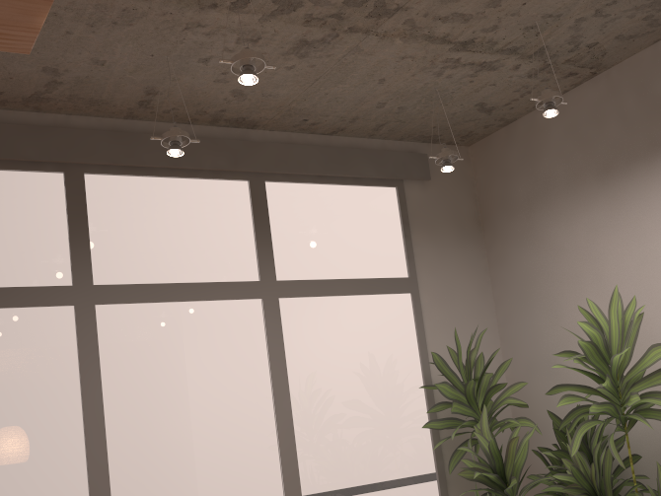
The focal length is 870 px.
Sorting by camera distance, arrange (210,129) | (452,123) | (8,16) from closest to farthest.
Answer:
(8,16) → (210,129) → (452,123)

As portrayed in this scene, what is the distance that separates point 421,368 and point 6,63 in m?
2.85

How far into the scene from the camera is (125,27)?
3791 mm

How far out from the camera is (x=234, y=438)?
462 cm

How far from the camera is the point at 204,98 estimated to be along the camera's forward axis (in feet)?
15.2

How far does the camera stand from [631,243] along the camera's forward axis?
4701 mm

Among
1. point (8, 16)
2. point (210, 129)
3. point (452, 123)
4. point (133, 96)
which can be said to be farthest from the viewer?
point (452, 123)

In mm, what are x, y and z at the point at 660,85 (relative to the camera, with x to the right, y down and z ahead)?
(1742, -859, 4543)

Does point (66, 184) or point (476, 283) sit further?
point (476, 283)

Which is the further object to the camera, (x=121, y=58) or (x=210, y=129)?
(x=210, y=129)

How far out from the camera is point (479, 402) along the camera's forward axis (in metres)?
4.88

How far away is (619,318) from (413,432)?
1.65m

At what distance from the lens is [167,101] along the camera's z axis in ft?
15.1

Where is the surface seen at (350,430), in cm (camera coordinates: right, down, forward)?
(12, 105, 496)

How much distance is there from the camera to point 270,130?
520 centimetres

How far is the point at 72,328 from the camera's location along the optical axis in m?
4.37

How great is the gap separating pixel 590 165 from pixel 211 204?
7.13 feet

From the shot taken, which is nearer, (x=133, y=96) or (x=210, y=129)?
(x=133, y=96)

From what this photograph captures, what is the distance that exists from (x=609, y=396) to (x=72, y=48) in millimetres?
2912

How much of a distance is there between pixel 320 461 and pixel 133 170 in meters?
1.89

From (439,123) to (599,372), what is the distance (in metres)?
2.11

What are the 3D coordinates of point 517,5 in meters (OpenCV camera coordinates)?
(0.85, -1.11, 3.98)

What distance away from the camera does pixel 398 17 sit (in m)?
3.97
